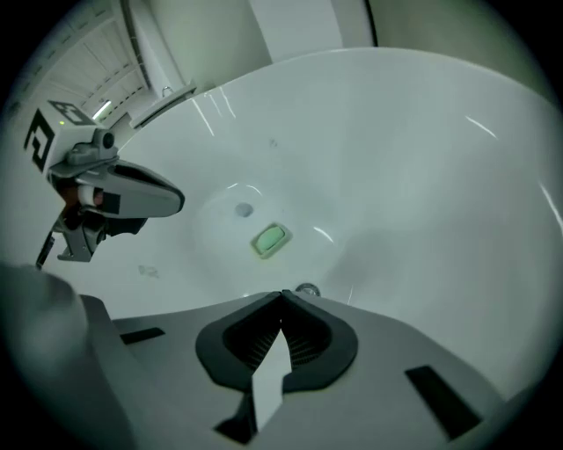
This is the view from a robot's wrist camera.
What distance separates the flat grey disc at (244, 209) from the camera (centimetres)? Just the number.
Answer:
51.9
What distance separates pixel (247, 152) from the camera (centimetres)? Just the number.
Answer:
46.1
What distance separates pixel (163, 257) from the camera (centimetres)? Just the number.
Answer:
46.3
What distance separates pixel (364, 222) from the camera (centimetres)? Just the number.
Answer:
26.5
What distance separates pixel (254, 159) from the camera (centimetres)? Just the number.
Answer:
45.7
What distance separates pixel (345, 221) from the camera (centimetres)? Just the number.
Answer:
31.2
